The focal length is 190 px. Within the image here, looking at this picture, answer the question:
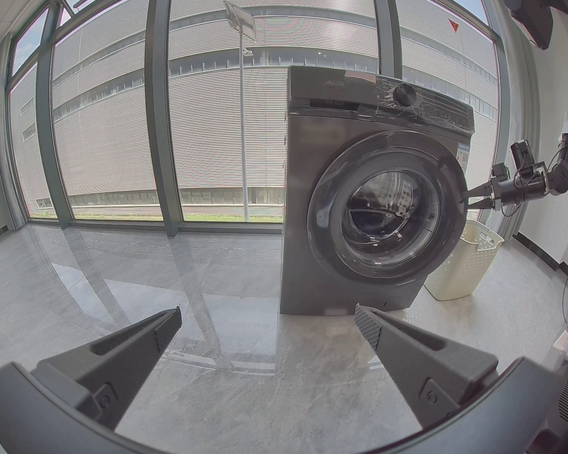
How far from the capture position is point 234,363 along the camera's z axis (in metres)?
0.530

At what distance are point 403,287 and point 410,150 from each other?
51.3cm

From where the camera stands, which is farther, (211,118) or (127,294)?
(211,118)

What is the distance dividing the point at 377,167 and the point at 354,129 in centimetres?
12.0

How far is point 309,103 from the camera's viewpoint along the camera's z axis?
0.373 metres

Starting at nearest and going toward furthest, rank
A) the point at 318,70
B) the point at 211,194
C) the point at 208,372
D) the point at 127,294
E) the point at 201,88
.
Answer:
the point at 318,70 < the point at 208,372 < the point at 127,294 < the point at 201,88 < the point at 211,194

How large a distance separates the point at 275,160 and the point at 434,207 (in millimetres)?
934

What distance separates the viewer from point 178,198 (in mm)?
1241

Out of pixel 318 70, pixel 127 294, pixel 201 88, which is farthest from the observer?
pixel 201 88

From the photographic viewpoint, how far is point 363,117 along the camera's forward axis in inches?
15.23

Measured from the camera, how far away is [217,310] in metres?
0.721

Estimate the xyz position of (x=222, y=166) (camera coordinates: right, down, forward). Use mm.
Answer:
(-412, -411, 1171)

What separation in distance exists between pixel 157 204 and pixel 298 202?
1277 millimetres

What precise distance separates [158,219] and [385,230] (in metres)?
1.544

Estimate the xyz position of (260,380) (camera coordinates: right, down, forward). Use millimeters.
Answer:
(-63, 493, 488)

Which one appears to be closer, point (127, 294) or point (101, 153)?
point (127, 294)

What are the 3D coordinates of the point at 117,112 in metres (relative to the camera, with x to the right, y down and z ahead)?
(-1.200, -0.834, 0.875)

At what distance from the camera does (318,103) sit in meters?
0.372

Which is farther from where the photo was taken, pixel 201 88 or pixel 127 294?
pixel 201 88

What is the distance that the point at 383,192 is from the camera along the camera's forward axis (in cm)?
49.7

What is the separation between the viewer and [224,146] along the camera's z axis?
3.636ft

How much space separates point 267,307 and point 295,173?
58.3 cm

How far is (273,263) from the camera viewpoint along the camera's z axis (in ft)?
3.392
